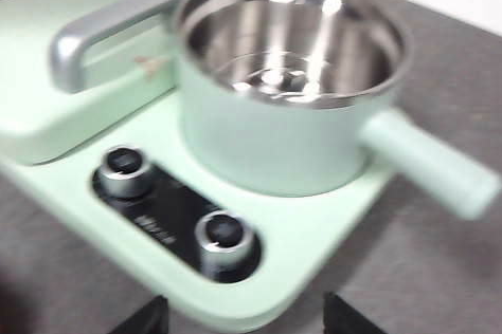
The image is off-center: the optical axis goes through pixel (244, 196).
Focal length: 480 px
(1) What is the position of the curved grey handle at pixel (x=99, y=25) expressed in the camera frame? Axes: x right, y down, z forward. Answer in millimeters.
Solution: (-100, -117, 328)
